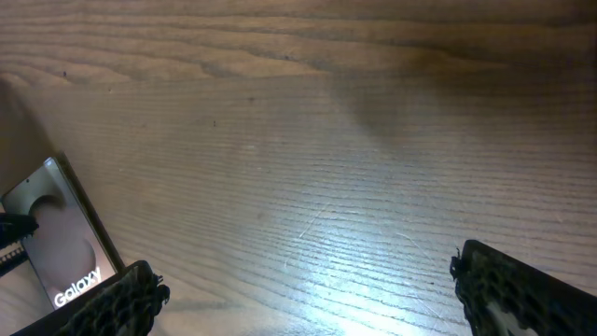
Question: Estimate the left/right move needed to align the gripper with the phone at (76, 260). Round it.
Answer: Left by 22 centimeters.

Question: how far is the phone at (76, 260) in front of gripper along the direction its pointing
Round it.
Answer: Approximately 16 centimeters.

